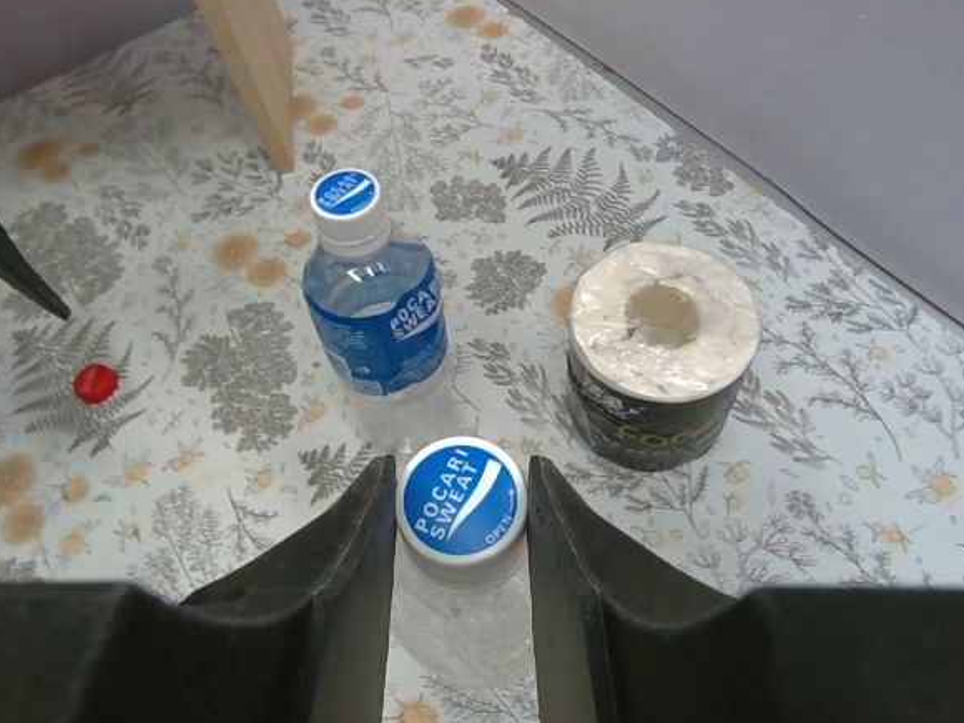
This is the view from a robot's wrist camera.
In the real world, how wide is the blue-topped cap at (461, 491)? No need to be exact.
Approximately 21mm
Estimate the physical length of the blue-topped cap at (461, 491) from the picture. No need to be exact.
Approximately 30mm
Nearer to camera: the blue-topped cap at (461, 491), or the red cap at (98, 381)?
The blue-topped cap
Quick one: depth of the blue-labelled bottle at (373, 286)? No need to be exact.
Approximately 286mm
